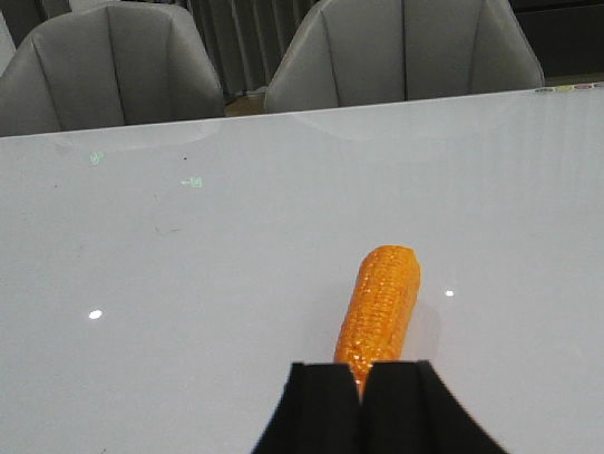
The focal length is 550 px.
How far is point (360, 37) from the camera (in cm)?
100.5
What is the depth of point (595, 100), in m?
0.785
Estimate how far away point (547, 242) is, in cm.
47.1
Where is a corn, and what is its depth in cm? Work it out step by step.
Pixel: (382, 301)
Endpoints: (348, 309), (407, 326)
Size in pixels = √((407 - 348)² + (326 - 309)²) = 61 px
Actual size ≈ 4.0 cm
Distance from the camera = focal length × actual size / size in pixels = 550 × 4.0 / 61 = 36.1 cm
